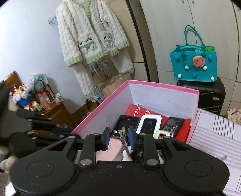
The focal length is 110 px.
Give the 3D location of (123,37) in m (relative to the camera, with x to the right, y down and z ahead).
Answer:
(0.037, -0.586, 0.849)

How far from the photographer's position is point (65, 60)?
0.731m

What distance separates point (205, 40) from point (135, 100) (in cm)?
68.8

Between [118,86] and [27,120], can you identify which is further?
[118,86]

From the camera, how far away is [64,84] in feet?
4.325

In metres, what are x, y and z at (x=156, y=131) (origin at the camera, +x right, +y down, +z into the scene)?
(0.087, 0.062, 0.246)

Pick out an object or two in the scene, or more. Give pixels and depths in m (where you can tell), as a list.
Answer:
- open pink box (162,86): 0.264 m
- key ring (117,132)
- teal felt bag (194,63): 0.498 m
- fluffy robe (93,37): 0.750 m
- black suitcase (206,96): 0.544 m

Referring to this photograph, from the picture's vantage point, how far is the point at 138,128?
293 millimetres

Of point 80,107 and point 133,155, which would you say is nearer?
point 133,155

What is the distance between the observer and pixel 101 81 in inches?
57.99

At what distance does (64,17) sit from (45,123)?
83.4 centimetres

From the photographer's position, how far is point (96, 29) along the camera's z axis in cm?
75.4

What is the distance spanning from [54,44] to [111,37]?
70.9cm

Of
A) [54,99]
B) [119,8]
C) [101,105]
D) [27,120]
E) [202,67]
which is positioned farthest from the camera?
[54,99]

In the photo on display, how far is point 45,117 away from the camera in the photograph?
0.207 metres

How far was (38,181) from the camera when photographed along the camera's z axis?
0.110ft

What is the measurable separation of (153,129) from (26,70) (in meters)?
1.355

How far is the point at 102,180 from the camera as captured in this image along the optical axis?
0.044 m
